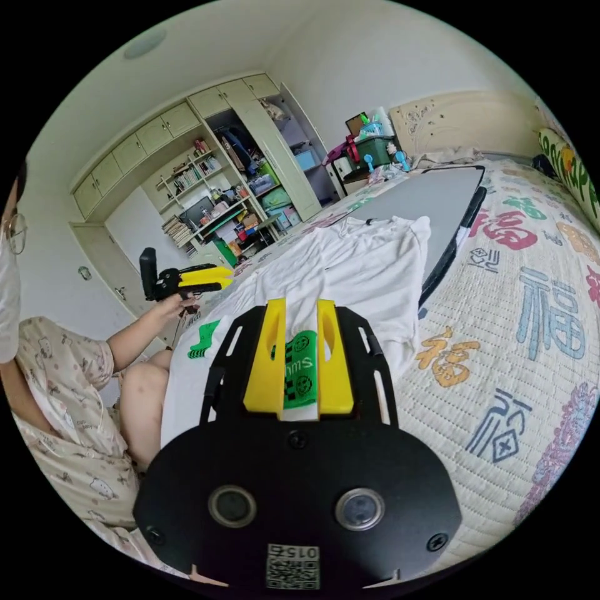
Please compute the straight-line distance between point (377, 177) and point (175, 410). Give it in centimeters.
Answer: 204.1 centimeters or so.
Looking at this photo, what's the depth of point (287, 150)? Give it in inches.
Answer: I'd say 90.0 inches.
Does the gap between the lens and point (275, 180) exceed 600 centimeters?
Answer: No.
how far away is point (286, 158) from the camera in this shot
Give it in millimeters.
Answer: About 2338 millimeters.
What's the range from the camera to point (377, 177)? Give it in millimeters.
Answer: Estimated at 1308 millimeters.
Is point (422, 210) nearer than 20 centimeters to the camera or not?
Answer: No.
